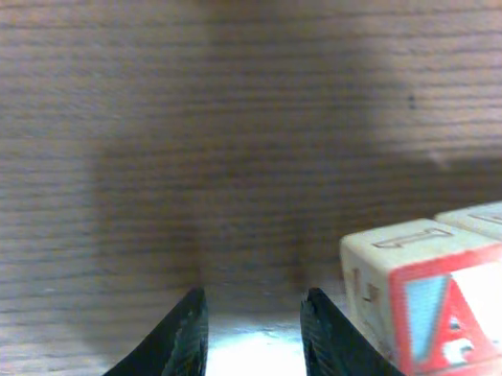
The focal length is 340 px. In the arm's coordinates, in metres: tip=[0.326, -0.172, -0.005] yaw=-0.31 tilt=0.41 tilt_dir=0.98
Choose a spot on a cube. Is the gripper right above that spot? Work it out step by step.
Cube: pixel (425, 269)
Where the gripper would land: (247, 302)
Offset right in the image ≈ 0.032 m
Offset up in the image ≈ 0.020 m
Image right, in the arm's axes = (cos(yaw), sin(yaw)) = (cos(-0.31), sin(-0.31)) = (0.952, -0.305)
Image up, in the arm's axes = (-sin(yaw), cos(yaw)) = (0.305, 0.952)
Move = offset right · image right + offset up · image up = 0.032 · (0.952, -0.305) + 0.020 · (0.305, 0.952) = (0.037, 0.009) m
Goal = tip + move = (0.326, -0.172) + (0.037, 0.009) = (0.363, -0.163) m
Distance to move = √(0.037² + 0.009²) = 0.038 m
Lined up (within 0.02 m)? 0.038 ≥ 0.02, so no
